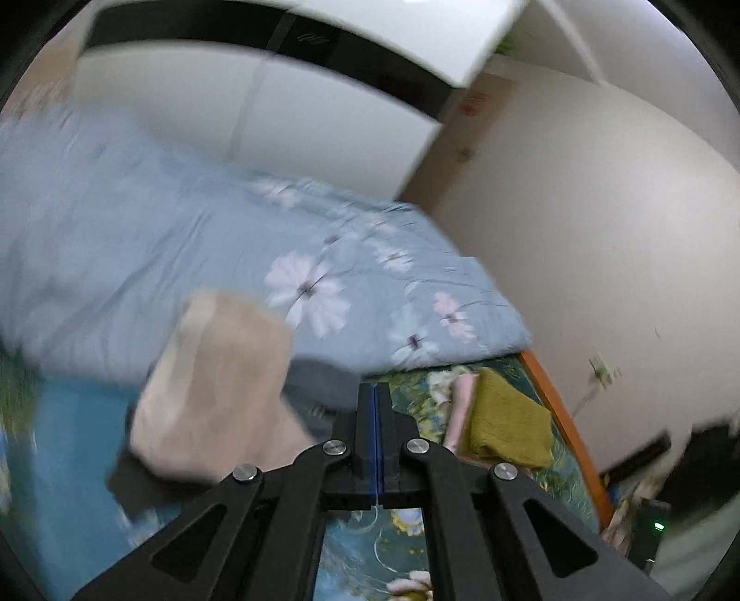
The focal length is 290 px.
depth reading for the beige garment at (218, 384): 32cm
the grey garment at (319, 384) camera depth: 43cm
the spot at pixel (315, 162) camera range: 105cm
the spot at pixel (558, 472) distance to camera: 61cm
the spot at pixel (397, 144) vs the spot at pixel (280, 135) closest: the spot at pixel (280, 135)
